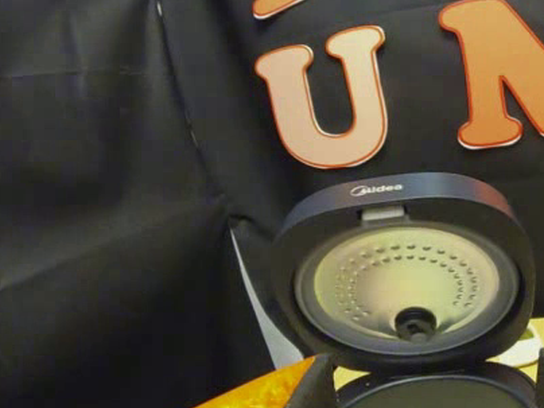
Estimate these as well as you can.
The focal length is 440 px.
Less than 47 inches from the camera: is that where the spot at pixel (330, 49) is? Return a boolean.
true
The spot at pixel (302, 388) is how far from the spot at pixel (88, 7)? [inches] A rough figure will do. Write numbers in words.
forty inches
So how far is the spot at pixel (443, 209) from the spot at pixel (330, 49)? [inches] A rough figure will do. Write numbers in words.
twenty-six inches
